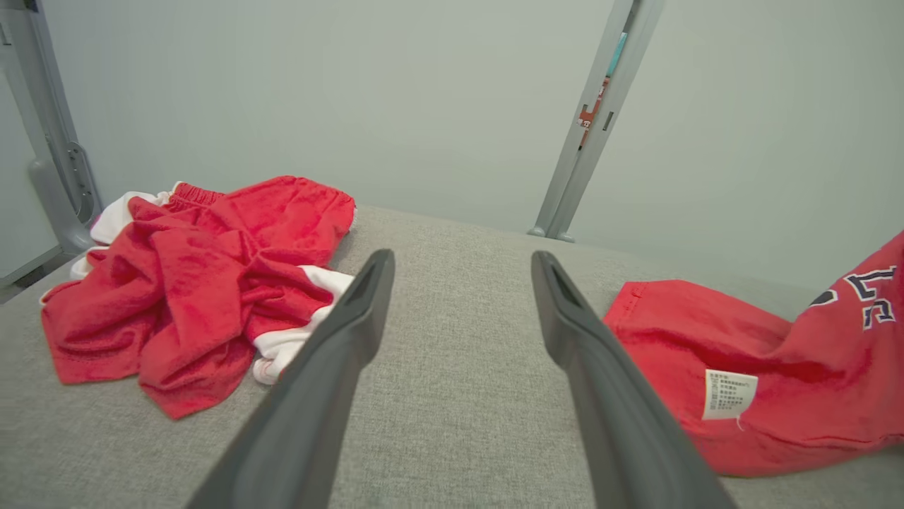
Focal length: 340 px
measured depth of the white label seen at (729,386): 19 centimeters
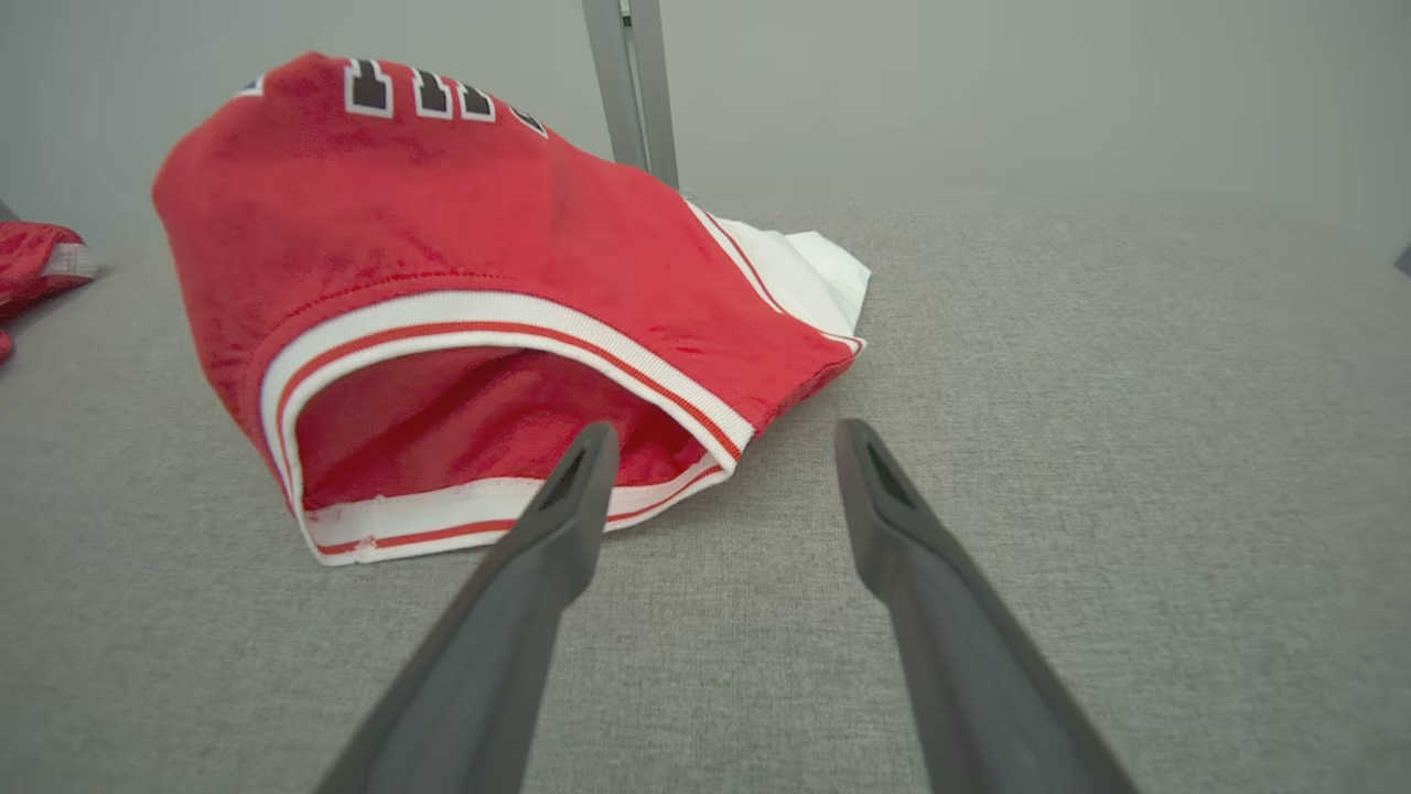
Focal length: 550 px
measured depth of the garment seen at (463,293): 16 centimeters
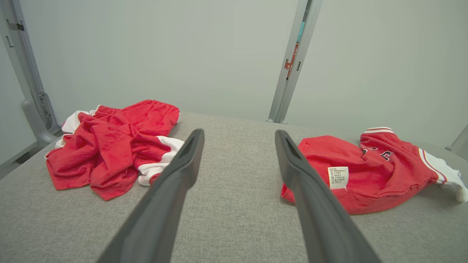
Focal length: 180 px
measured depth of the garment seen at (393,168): 28 centimeters
